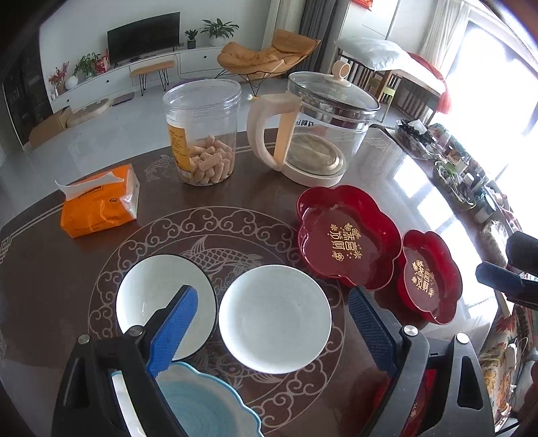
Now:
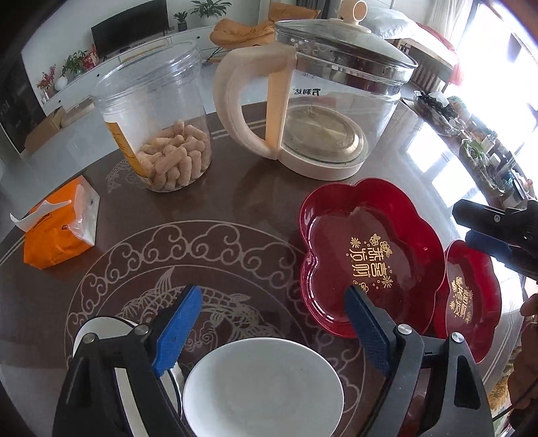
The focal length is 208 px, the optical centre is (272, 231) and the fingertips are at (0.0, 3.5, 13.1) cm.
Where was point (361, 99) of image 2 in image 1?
[340, 132]
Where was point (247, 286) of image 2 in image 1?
[260, 250]
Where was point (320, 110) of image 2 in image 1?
[313, 138]
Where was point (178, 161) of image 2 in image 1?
[215, 164]
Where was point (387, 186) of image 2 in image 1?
[357, 191]
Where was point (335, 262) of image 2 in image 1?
[320, 238]
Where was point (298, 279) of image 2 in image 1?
[295, 247]
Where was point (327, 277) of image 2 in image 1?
[314, 247]
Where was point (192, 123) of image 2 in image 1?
[221, 139]
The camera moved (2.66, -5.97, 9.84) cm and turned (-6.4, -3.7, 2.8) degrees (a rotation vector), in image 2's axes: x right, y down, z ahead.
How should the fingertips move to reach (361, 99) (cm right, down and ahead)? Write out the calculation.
Same point in image 1: (340, 132)
Lens distortion: too large to triangulate
Depth ≈ 16.0 cm
Right of the camera ≈ 8.8 cm
Down from the camera ≈ -13.0 cm
Offset = (right, down, depth) - fingertips = (8.8, -13.0, 16.0) - (0.0, 3.5, 13.1) = (8.8, -16.5, 2.9) cm
If I closed now, would that point be between the fingertips? no
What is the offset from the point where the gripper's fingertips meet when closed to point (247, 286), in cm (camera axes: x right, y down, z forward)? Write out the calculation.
Same point in image 1: (260, 250)
Lens distortion: small
Corrected for the turn = (260, 250) rotated by (6.4, 3.7, -2.8) degrees = (274, 227)
Disparity in y = 227 - 286 = -59 px
Pixels from centre = 227 - 231 = -4 px
Depth = (focal length * move down - pixels from centre * move ahead) / disparity = (208 * (-5.97) - (-4) * 9.84) / (-59) = (-1241.76 - (-39.36)) / (-59) = -1202.4 / (-59) = 20.4 cm
Right of the camera ≈ -2.5 cm
Down from the camera ≈ 5.6 cm
Offset = (right, down, depth) - fingertips = (-2.5, 5.6, 20.4) - (0.0, 3.5, 13.1) = (-2.5, 2.1, 7.3) cm
If I closed now, would that point be between the fingertips? no
